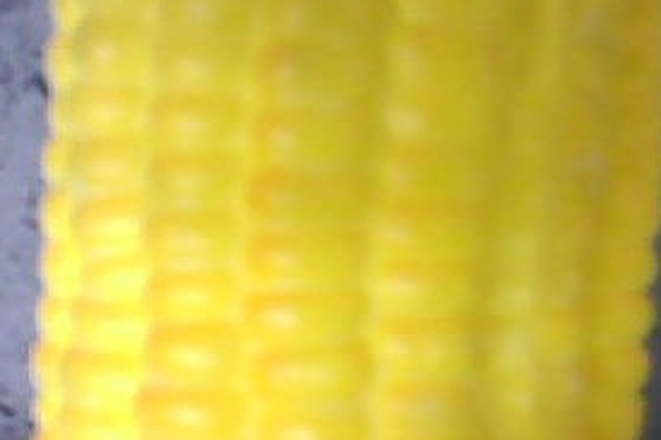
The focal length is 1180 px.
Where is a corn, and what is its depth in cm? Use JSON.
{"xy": [361, 68], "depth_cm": 7.9}
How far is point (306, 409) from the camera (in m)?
0.080
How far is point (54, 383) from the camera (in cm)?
9.0
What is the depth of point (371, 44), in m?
0.079
